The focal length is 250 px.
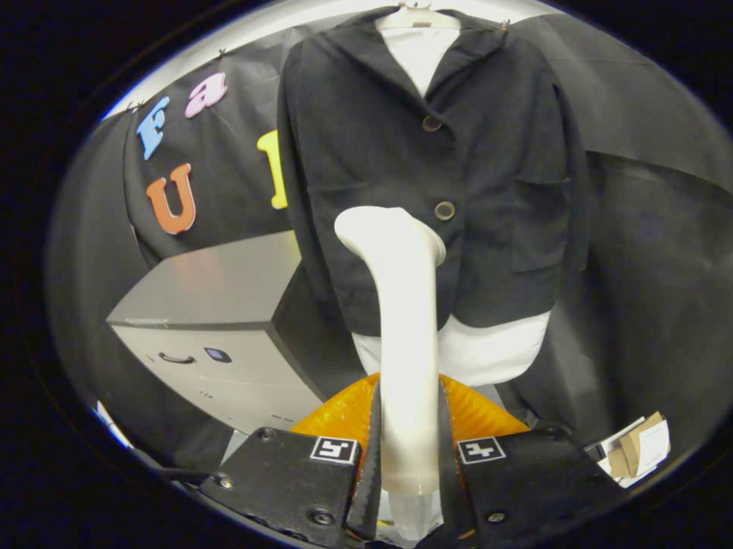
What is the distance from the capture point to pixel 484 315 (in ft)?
1.036

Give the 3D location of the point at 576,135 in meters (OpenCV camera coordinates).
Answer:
(0.295, -0.251, 0.200)

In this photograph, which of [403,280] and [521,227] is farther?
[521,227]

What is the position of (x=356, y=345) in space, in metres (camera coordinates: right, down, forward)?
(-0.019, 0.135, 0.395)

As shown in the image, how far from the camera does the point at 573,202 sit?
251 mm

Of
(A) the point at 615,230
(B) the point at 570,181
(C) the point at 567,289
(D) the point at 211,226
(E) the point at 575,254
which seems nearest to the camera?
(B) the point at 570,181

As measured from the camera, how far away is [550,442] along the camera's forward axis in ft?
0.148

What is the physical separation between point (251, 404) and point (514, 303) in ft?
1.849

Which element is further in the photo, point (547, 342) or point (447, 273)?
point (547, 342)

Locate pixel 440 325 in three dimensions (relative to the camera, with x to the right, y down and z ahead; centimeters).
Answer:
(10.0, 8.2, 32.1)

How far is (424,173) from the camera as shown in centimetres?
25.5

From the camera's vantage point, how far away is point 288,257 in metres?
0.390

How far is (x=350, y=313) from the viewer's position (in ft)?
1.162

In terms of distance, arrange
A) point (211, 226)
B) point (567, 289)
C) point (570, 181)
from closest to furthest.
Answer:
point (570, 181) → point (567, 289) → point (211, 226)

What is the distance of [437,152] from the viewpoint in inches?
9.48

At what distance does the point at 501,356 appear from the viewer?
0.344 metres

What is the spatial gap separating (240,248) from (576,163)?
2.096 feet

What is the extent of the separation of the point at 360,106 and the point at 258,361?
1.290 ft

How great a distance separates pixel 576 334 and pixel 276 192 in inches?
45.30

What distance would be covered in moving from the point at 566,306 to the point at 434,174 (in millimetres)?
787

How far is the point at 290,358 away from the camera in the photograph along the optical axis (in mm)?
295

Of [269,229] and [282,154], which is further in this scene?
[269,229]
